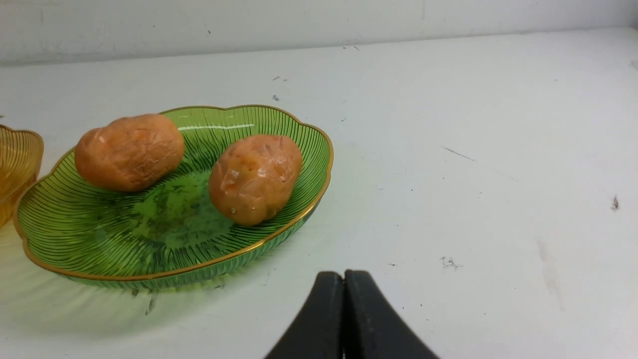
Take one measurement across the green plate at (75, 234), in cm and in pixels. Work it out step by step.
Real size ≈ 23.0 cm
Edges: (30, 259), (330, 139)
Size in the image = √((330 - 30)² + (259 - 139)²) = 323 px
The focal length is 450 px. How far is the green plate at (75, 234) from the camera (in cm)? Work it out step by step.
Depth = focal length × real size / size in the image = 450 × 23.0 / 323 = 32.0 cm
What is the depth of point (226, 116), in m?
0.443
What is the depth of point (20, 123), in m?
0.538
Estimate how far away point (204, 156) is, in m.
0.431
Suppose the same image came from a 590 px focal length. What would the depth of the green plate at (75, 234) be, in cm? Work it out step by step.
Depth = focal length × real size / size in the image = 590 × 23.0 / 323 = 42.0 cm
